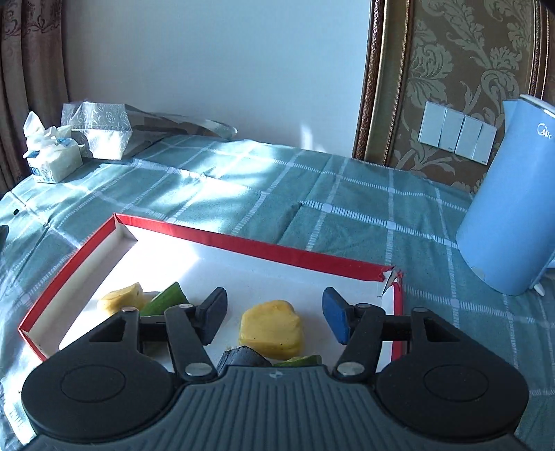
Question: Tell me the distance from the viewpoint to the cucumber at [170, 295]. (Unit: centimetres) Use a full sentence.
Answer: The z-distance from the camera to the cucumber at [170, 295] is 18.5 cm.

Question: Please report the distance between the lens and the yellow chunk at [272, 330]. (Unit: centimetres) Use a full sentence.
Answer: Along the camera's viewing axis, the yellow chunk at [272, 330] is 17.9 cm out.

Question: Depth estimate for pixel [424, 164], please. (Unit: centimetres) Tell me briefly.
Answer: Pixel [424, 164] has a depth from the camera of 47.8 cm.

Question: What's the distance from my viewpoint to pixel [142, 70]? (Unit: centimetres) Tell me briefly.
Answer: Pixel [142, 70] has a depth from the camera of 63.0 cm.

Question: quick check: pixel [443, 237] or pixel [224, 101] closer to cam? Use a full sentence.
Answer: Looking at pixel [443, 237] and pixel [224, 101], what sits nearer the lens is pixel [443, 237].

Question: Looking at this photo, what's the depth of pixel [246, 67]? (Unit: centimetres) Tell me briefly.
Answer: The image puts pixel [246, 67] at a depth of 53.8 cm.

